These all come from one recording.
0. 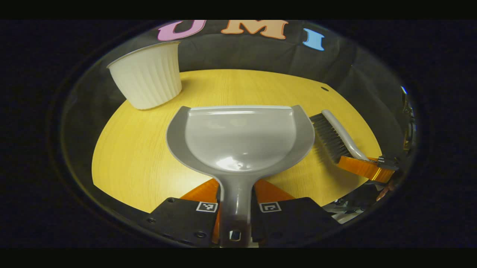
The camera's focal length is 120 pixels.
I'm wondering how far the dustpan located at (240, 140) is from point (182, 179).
The direct distance between point (182, 179) and the dustpan located at (240, 140) works out to 105 millimeters.
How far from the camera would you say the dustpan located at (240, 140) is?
Looking through the camera, the dustpan located at (240, 140) is about 173 millimeters away.
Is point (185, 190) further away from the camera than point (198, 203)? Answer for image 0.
yes
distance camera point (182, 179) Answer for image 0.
Point (182, 179) has a depth from the camera of 139 millimeters.
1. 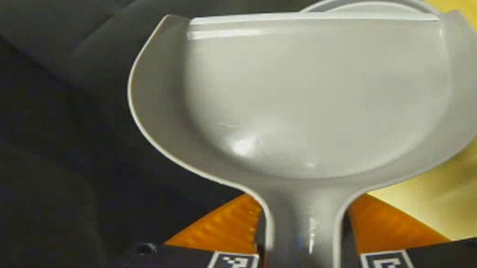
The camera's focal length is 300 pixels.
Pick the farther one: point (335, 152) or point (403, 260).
Of point (335, 152) and point (403, 260), the more remote from the camera is point (335, 152).
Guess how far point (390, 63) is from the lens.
The depth of point (390, 63) is 151 millimeters.
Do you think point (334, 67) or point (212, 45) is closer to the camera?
Of point (334, 67) and point (212, 45), the one in front from the camera's view is point (334, 67).
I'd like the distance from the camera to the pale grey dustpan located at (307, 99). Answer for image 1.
The distance between the lens and the pale grey dustpan located at (307, 99) is 163 millimeters.
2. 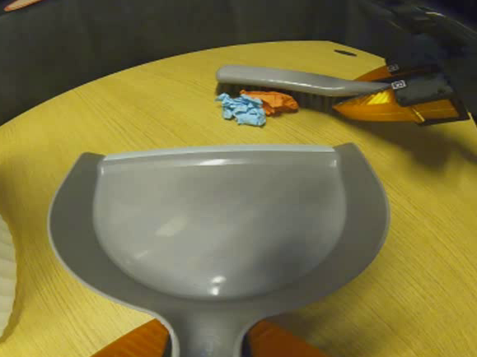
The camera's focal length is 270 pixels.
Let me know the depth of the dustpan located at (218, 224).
The dustpan located at (218, 224) lies at roughly 173 millimeters from the camera.
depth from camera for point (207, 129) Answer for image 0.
Measured from the camera, point (207, 129) is 183 millimeters away.
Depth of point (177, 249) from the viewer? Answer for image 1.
The distance from the camera to point (177, 249) is 87 millimeters.
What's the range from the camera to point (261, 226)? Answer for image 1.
Point (261, 226) is at a depth of 110 millimeters.
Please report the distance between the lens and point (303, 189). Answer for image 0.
The estimated depth of point (303, 189) from the camera is 137 millimeters.
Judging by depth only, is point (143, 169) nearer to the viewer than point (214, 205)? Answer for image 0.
no
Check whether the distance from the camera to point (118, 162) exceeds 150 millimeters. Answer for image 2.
yes
